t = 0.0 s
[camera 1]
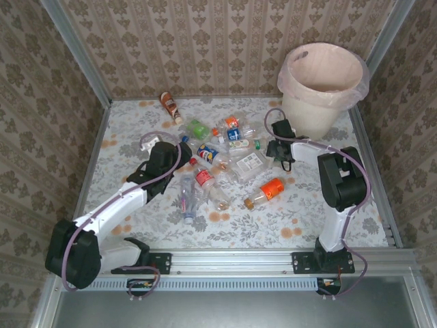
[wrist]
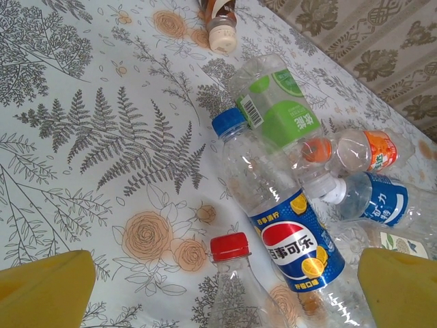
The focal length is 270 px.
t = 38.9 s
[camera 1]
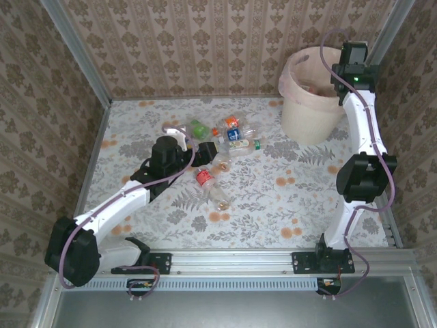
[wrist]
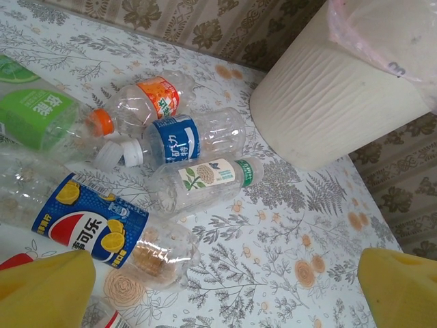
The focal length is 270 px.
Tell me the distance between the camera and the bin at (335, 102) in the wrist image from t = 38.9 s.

Maybe 400mm.

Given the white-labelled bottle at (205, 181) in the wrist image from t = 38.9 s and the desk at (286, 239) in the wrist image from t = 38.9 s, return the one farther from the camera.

That would be the desk.

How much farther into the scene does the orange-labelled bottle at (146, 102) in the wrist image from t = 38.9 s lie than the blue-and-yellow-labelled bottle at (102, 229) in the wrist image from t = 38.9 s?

It's 107mm deeper.

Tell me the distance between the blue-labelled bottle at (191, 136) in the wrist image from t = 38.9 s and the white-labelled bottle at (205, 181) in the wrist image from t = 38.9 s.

58mm or so.

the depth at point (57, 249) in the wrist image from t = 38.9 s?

That's 239mm.

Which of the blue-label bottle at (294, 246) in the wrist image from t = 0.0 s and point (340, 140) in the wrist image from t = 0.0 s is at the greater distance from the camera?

Point (340, 140) in the wrist image from t = 0.0 s.

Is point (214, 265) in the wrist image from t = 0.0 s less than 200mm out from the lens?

No

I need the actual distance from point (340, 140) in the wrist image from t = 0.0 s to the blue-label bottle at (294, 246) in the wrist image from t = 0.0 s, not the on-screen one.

Straight line: 162mm.

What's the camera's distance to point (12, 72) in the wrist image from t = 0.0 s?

Estimated at 212mm.

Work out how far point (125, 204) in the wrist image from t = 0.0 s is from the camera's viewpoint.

Close to 219mm.

